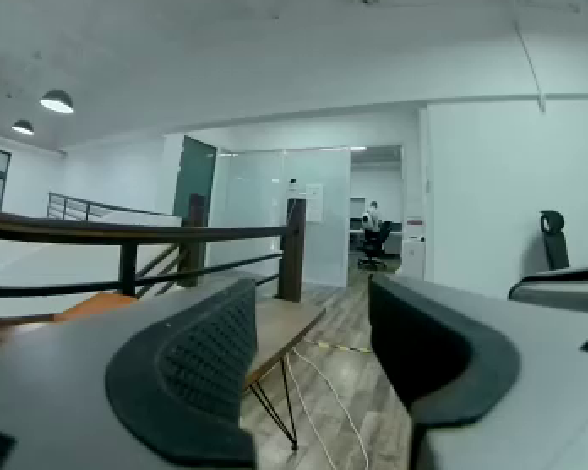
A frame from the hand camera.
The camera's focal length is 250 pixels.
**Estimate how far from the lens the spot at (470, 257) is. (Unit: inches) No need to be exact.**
About 71 inches

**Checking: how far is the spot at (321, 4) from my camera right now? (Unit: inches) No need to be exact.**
About 78 inches

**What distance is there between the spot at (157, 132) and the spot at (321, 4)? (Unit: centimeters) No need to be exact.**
About 278 centimeters

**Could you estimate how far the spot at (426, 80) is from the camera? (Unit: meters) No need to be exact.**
About 1.71 meters

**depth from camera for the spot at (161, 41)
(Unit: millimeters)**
About 2805 millimeters

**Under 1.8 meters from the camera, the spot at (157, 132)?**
No

